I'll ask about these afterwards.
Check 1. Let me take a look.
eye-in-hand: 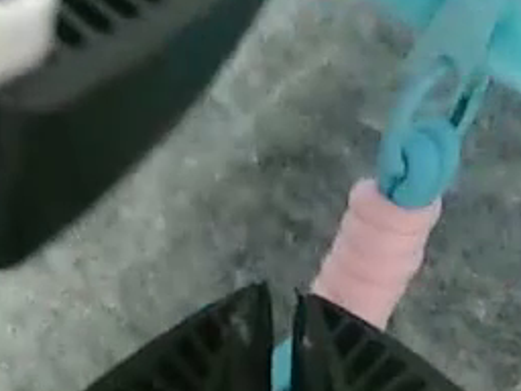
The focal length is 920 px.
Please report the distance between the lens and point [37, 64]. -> 0.077 m
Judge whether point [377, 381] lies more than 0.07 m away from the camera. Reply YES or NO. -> YES
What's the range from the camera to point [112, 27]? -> 0.083 m
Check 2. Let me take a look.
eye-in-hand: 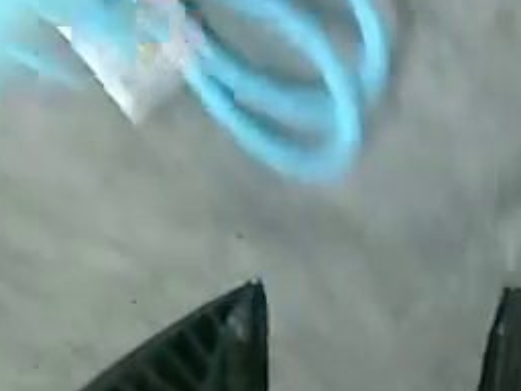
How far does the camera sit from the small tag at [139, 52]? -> 0.239 m
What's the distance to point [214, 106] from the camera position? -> 0.241 m
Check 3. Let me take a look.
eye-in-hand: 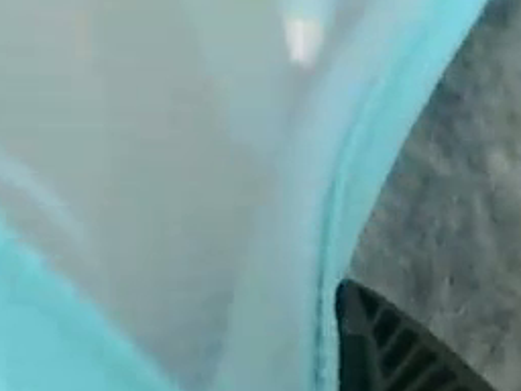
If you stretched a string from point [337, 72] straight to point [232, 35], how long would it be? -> 0.020 m
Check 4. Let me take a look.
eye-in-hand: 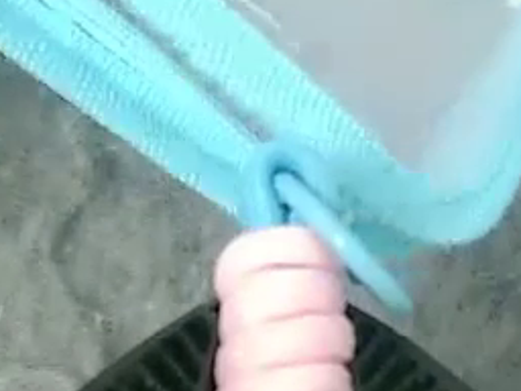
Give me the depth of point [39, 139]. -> 0.233 m
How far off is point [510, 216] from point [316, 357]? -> 0.144 m
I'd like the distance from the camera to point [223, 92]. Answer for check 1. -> 0.193 m
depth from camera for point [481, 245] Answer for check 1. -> 0.176 m
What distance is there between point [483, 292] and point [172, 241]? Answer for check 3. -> 0.069 m
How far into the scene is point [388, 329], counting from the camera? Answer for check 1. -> 0.176 m
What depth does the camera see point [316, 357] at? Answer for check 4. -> 0.117 m
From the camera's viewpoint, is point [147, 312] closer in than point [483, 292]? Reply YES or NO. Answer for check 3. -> YES
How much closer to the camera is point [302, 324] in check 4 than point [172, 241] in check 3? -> 0.042 m
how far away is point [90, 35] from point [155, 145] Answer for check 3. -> 0.023 m
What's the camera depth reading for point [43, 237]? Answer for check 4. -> 0.230 m
